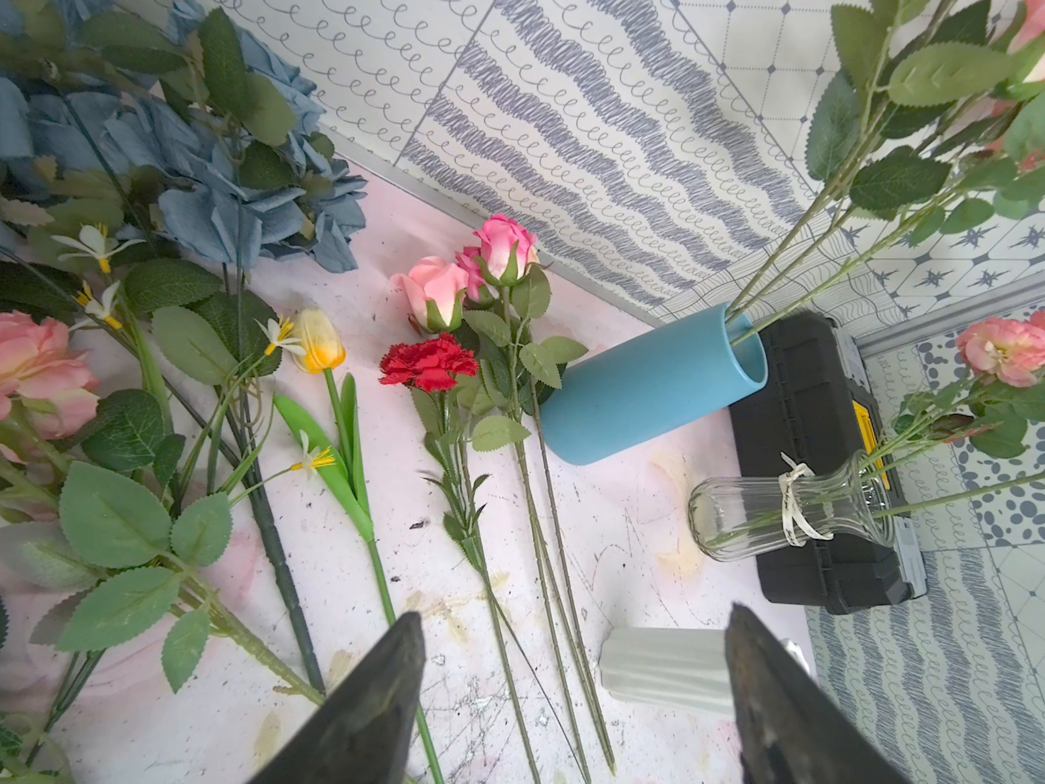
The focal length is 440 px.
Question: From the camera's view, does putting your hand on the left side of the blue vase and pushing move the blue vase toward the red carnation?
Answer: No.

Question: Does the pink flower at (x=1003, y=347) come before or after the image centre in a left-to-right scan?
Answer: After.

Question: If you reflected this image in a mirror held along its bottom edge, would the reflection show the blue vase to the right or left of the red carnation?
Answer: Right.

